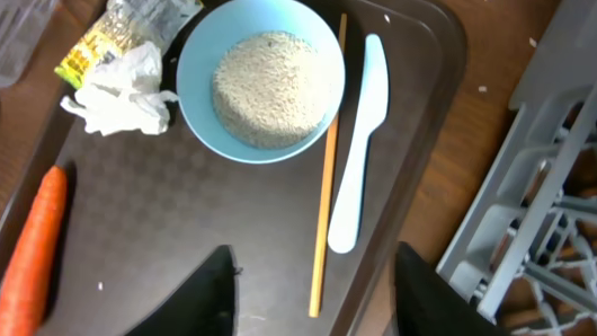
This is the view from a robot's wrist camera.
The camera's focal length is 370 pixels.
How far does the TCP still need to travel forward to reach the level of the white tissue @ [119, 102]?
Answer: about 19.3 centimeters
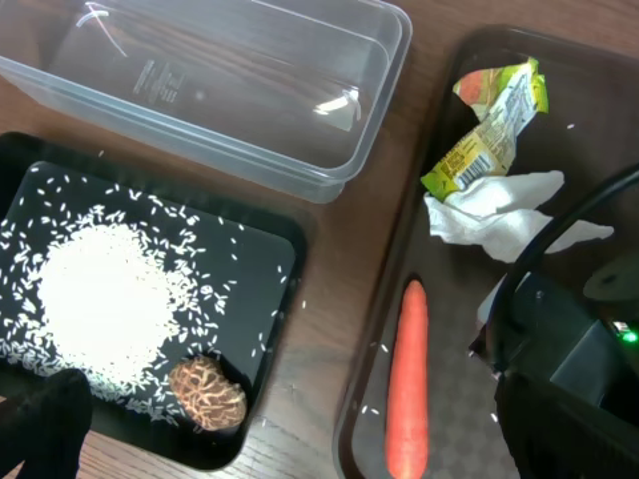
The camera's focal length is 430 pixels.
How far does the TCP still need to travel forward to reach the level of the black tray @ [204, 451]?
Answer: about 14.7 centimeters
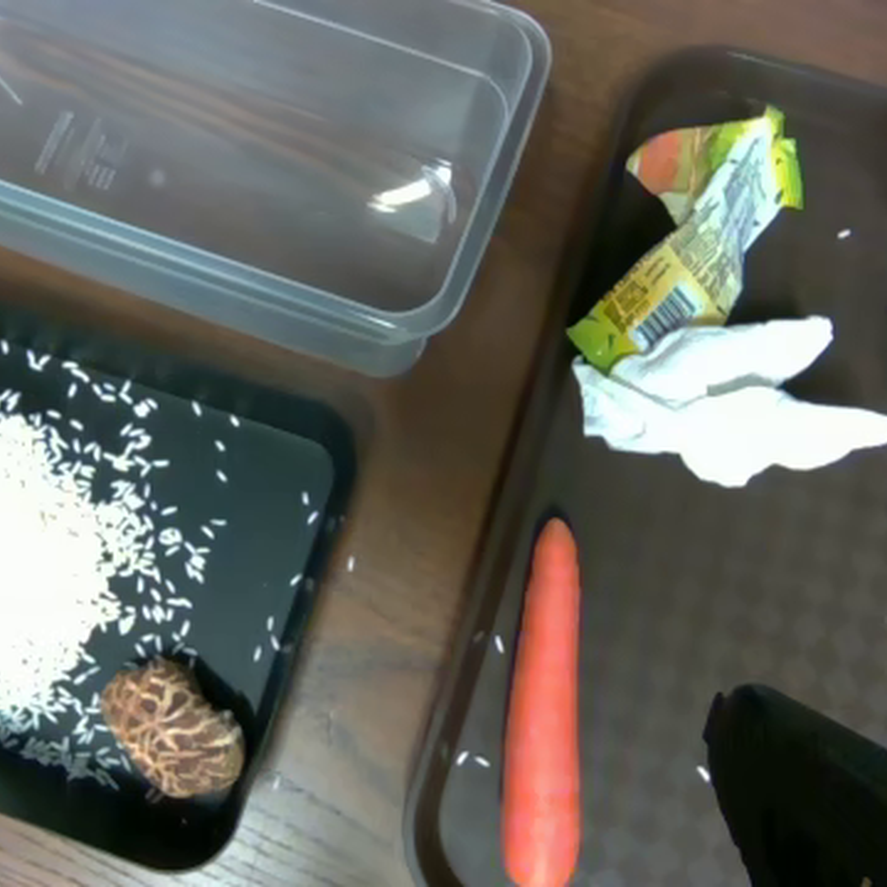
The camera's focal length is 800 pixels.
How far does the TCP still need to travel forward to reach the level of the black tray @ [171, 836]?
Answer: about 14.8 centimeters
